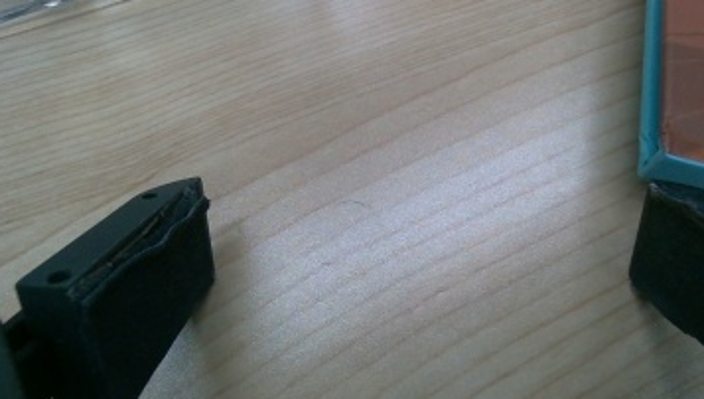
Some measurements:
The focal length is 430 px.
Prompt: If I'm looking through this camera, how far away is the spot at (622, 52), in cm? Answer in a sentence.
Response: The spot at (622, 52) sits 11.5 centimetres from the camera.

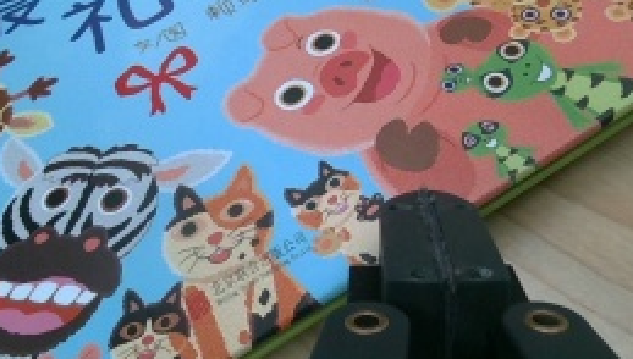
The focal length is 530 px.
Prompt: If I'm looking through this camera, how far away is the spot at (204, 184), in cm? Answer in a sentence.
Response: The spot at (204, 184) sits 12.2 centimetres from the camera.

